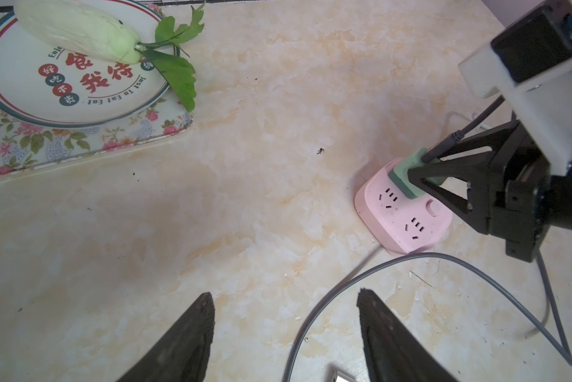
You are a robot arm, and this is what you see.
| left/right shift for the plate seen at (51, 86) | left: 26.7 centimetres |
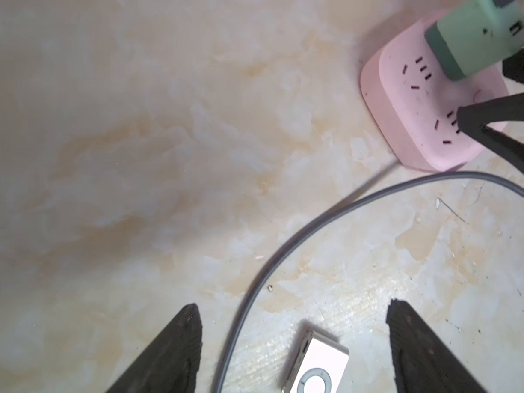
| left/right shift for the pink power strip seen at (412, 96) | right: 8.1 centimetres |
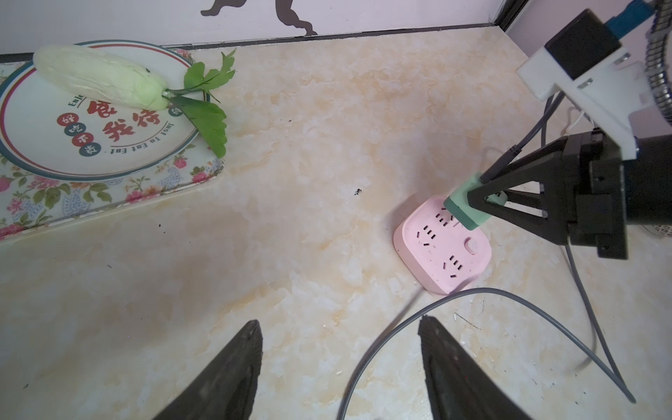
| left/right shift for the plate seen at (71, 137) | left: 29.0 centimetres |
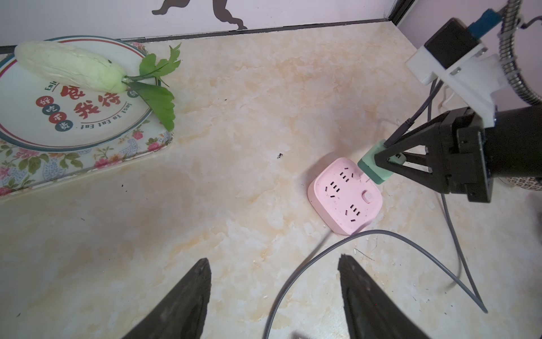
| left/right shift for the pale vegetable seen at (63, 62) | left: 27.2 centimetres |
